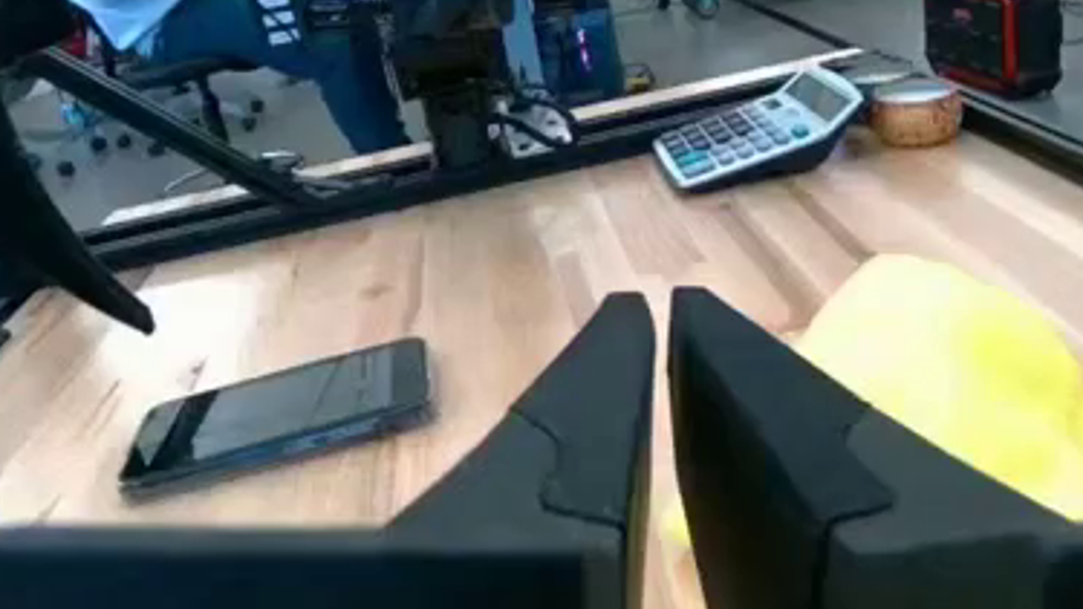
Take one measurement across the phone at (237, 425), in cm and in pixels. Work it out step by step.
True size ≈ 15.4 cm
Endpoints: (129, 453), (429, 378)
Size in the image = √((429 − 129)² + (453 − 378)²) = 309 px
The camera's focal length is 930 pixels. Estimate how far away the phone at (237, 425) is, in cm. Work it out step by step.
Distance = focal length × true size / size in the image = 930 × 15.4 / 309 = 46.3 cm
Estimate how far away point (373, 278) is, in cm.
63.9
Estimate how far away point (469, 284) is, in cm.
60.0
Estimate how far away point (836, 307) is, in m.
0.400
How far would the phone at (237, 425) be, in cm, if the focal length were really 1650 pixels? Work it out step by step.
Distance = focal length × true size / size in the image = 1650 × 15.4 / 309 = 82.2 cm
